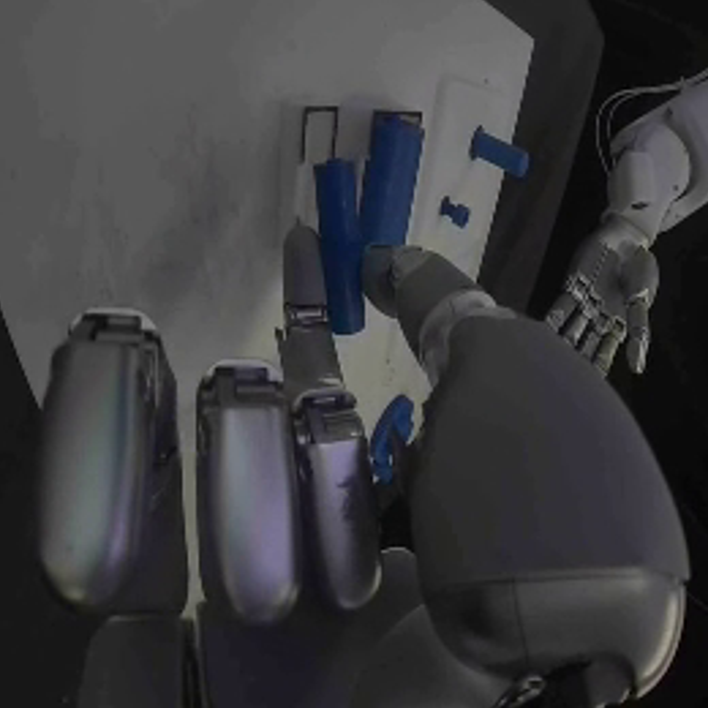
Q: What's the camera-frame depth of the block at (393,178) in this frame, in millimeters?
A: 174 mm
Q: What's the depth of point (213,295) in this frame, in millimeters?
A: 159 mm
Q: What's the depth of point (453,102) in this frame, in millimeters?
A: 226 mm
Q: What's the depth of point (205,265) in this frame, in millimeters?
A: 149 mm
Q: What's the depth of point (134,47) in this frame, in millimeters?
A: 91 mm
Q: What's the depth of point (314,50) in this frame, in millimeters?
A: 140 mm
